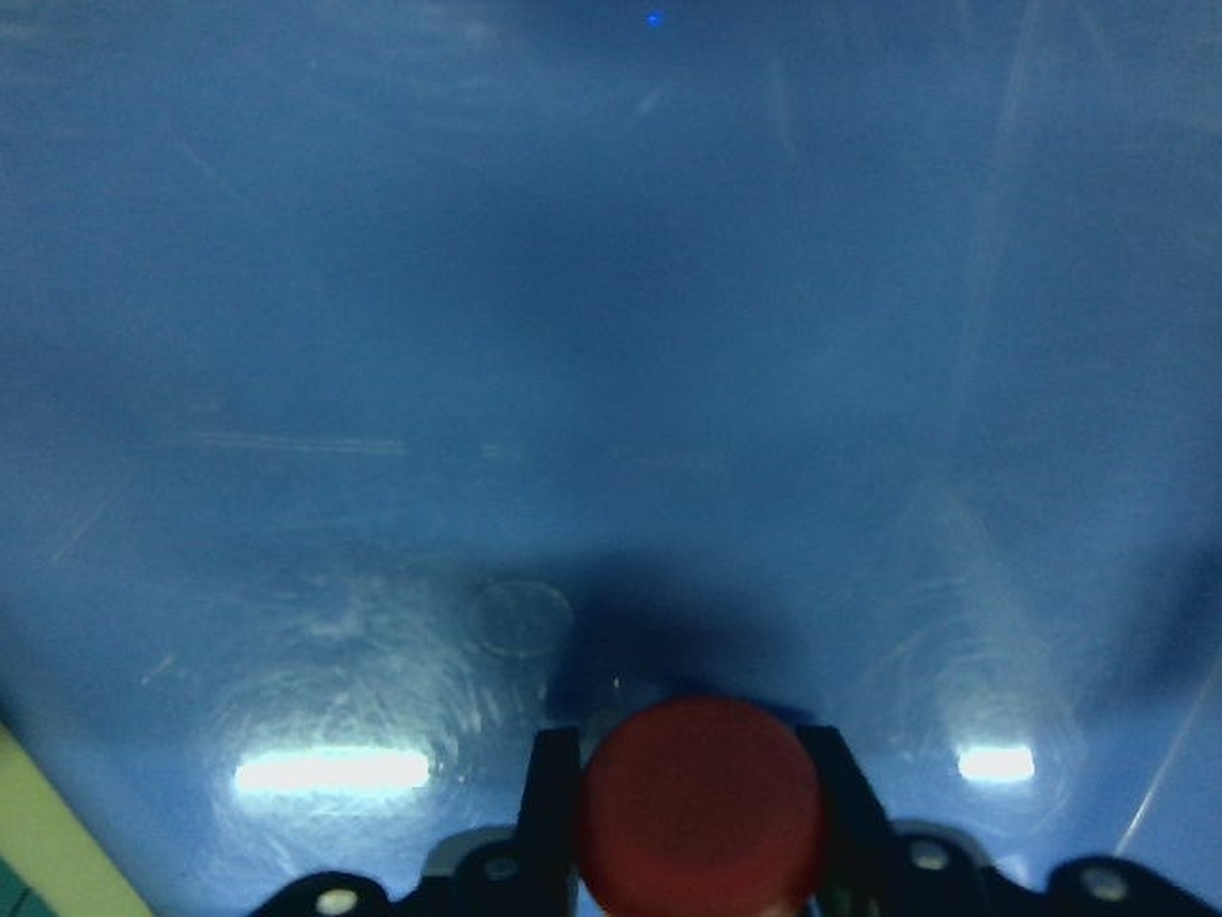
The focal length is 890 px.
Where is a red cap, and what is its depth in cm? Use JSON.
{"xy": [701, 810], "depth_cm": 12.5}
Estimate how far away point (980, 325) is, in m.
0.11
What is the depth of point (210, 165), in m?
0.10
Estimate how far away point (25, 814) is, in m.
0.15
